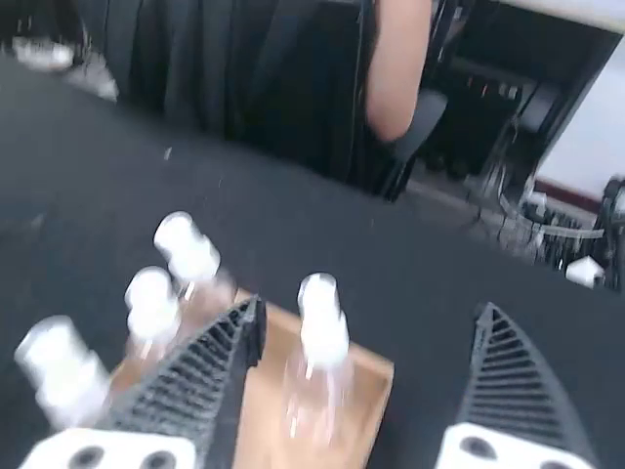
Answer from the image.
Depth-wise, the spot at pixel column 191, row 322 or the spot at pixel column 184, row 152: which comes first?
spot at pixel column 191, row 322
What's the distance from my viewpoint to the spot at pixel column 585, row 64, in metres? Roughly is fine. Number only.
1.3
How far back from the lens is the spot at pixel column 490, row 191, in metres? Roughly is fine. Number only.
1.6
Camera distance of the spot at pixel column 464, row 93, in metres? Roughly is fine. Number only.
1.4
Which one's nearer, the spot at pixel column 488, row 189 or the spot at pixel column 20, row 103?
spot at pixel column 20, row 103
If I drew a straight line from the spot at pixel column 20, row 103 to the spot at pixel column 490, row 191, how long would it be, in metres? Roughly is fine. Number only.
1.4
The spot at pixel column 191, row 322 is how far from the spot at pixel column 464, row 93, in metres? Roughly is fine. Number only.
1.4
